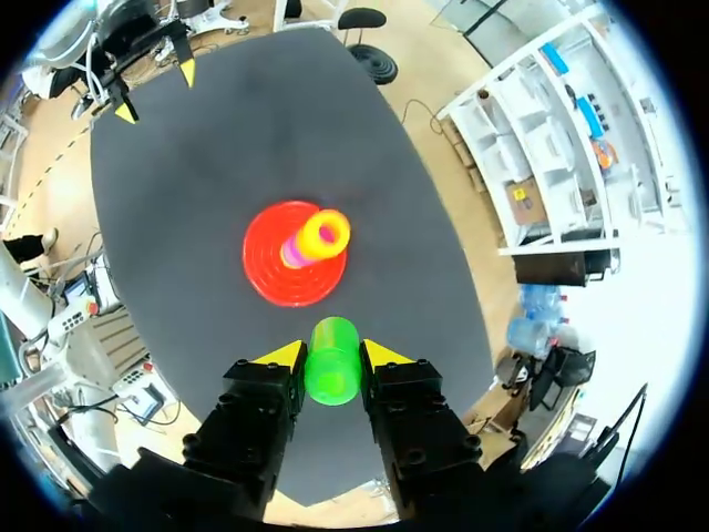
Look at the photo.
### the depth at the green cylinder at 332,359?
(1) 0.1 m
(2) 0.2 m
1

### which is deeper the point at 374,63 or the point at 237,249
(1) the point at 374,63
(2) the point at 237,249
1

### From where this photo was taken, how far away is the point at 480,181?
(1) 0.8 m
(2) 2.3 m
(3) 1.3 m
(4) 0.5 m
3

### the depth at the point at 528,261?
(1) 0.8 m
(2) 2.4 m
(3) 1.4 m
3

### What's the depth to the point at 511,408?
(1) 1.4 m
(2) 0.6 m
1

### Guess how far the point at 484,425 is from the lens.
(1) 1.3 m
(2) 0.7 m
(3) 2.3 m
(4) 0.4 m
1

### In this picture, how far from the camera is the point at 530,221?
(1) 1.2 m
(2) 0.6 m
1

